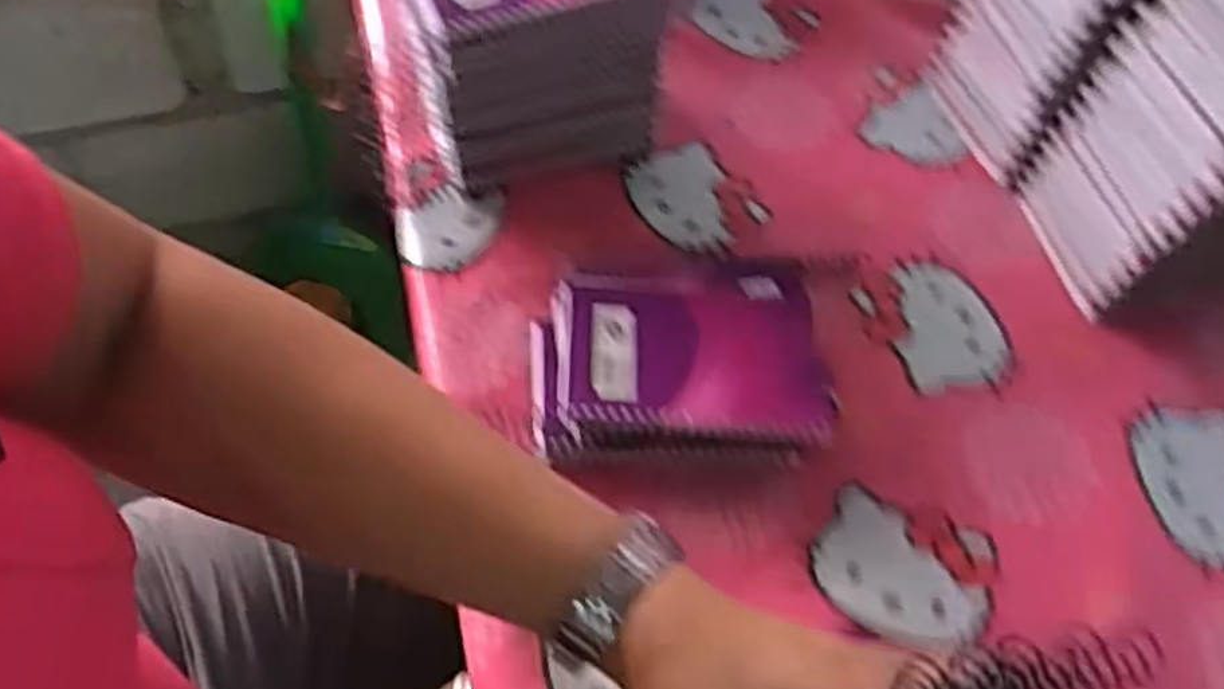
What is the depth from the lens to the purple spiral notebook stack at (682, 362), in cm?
51.8
